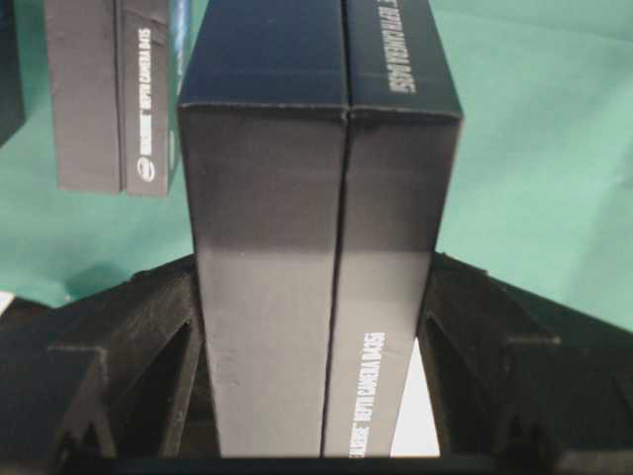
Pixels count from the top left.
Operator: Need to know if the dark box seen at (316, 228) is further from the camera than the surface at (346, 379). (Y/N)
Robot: N.
